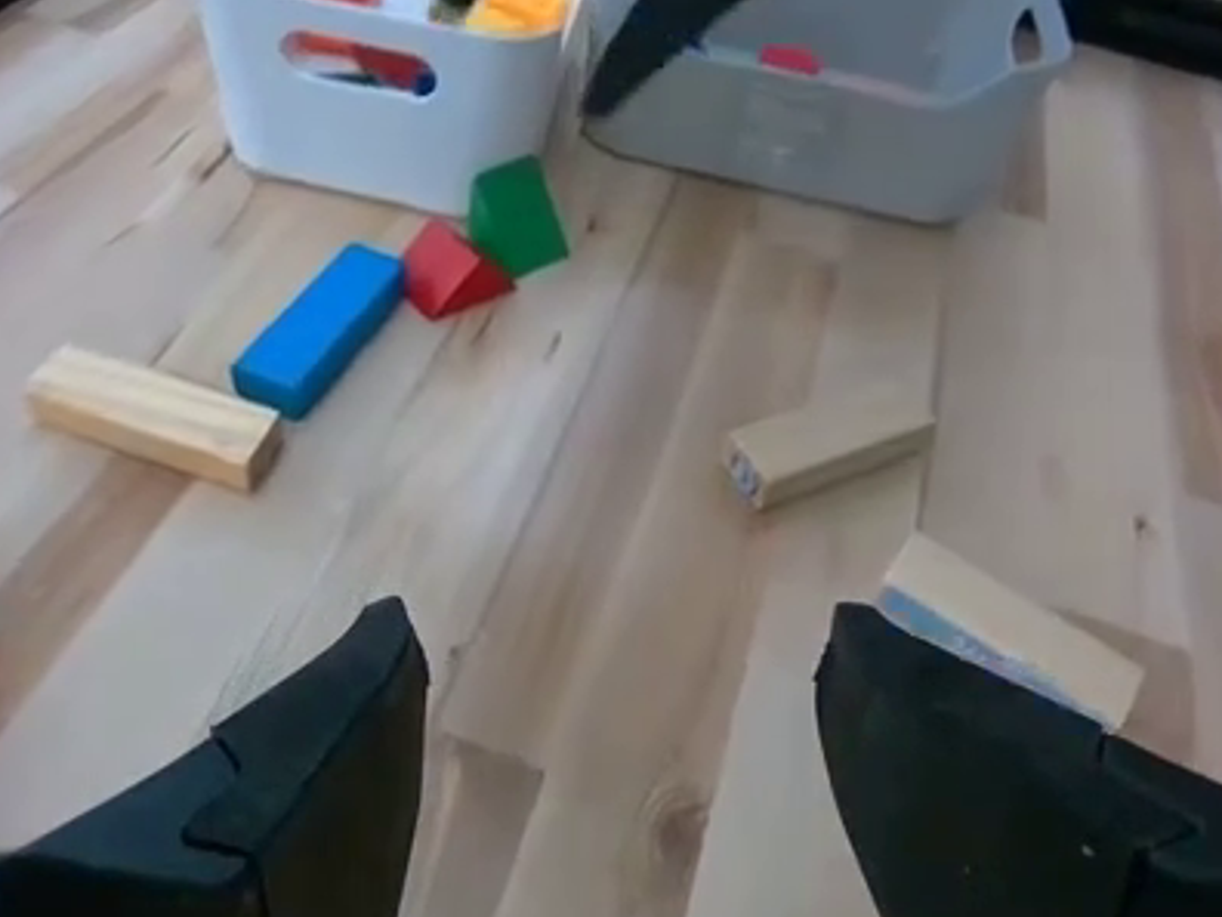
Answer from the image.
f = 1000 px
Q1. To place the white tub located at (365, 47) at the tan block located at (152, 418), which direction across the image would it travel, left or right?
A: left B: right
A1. A: left

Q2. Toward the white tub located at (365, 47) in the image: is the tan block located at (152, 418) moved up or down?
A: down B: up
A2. B: up

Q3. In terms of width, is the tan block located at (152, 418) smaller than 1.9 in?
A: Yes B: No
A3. A: Yes

